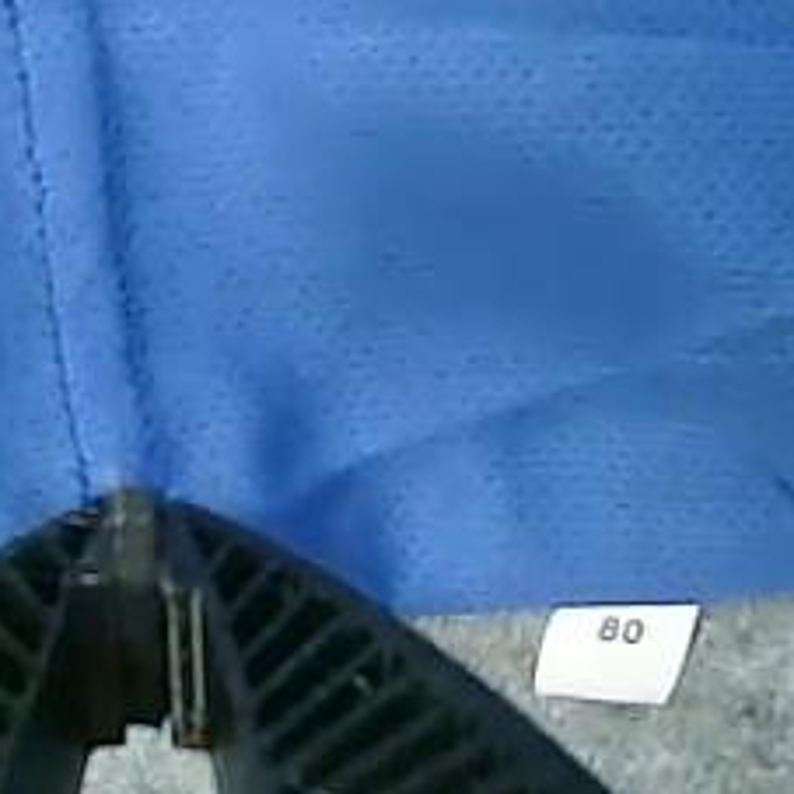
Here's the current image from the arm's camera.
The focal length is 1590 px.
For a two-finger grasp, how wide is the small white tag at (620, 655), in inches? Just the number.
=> 0.6
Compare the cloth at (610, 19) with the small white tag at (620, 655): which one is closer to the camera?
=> cloth
